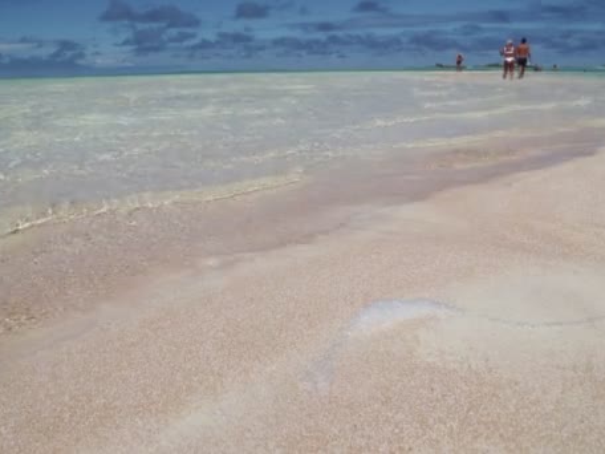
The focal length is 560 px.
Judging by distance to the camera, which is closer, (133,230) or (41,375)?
(41,375)

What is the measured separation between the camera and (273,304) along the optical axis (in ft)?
9.61

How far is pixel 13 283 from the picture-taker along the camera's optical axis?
349 cm

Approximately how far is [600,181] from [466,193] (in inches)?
53.7

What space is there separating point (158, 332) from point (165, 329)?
0.12 feet

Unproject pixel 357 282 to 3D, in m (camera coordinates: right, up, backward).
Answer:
(0.31, -0.31, -3.18)

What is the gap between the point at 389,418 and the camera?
1988 mm

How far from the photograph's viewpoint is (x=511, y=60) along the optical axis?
92.0 ft

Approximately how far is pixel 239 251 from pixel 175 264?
18.1 inches

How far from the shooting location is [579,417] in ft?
6.49

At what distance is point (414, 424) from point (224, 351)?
91 centimetres

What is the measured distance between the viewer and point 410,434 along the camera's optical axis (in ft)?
6.28

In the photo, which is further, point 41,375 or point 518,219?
point 518,219

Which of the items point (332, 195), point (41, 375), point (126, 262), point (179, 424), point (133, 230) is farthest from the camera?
point (332, 195)

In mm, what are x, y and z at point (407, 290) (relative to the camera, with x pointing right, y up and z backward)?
(571, -342, -3033)

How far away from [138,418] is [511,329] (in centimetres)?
166

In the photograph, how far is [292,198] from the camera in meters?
5.50

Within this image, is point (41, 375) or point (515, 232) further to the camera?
point (515, 232)

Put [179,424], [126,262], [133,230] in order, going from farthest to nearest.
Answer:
[133,230] → [126,262] → [179,424]

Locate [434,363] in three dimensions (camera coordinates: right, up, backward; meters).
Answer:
(0.54, -0.56, -2.31)

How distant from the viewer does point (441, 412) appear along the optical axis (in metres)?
2.01

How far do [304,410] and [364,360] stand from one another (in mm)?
409

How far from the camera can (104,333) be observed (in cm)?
271
